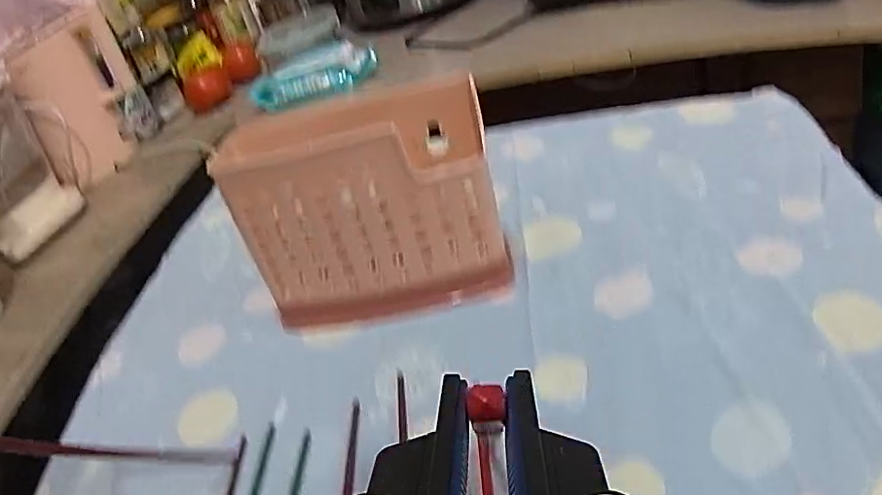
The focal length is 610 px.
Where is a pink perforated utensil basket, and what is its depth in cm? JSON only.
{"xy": [363, 203], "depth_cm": 39.3}
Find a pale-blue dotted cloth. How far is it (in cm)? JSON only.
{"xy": [719, 309], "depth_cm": 37.5}
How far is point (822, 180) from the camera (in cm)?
45.8
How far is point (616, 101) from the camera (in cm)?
83.1
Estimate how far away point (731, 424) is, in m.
0.306
